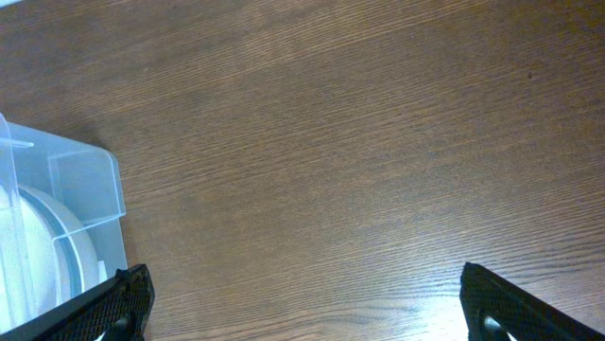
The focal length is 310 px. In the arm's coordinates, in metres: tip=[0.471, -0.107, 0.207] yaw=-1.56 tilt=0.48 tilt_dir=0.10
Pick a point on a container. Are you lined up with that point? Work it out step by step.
Container: at (44, 155)
Spot straight below the gripper: (311, 214)
Error right in the picture: about -0.286 m
Error up in the picture: about 0.060 m
Picture right, in the arm's axes = (cos(yaw), sin(yaw)) = (cos(-1.56), sin(-1.56)) = (0.011, -1.000)
Picture up, in the arm's axes = (-sin(yaw), cos(yaw)) = (1.000, 0.011)
Move = error right * picture right + error up * picture up = -0.286 * (0.011, -1.000) + 0.060 * (1.000, 0.011) = (0.057, 0.287) m
Goal = tip + move = (0.471, -0.107) + (0.057, 0.287) = (0.528, 0.180) m
Distance to move = sqrt(0.057^2 + 0.287^2) = 0.293 m
Lined up (within 0.02 m)? 0.293 >= 0.02, so no
